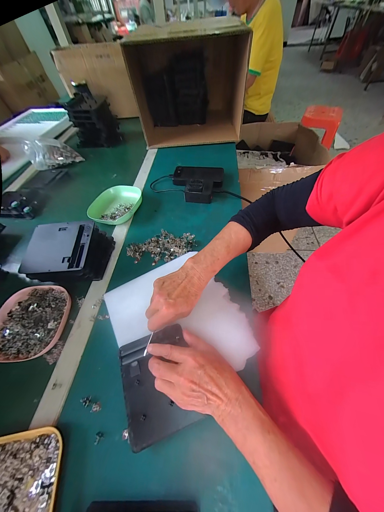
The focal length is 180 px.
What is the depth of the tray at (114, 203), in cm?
50.8
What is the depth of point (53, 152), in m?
0.61
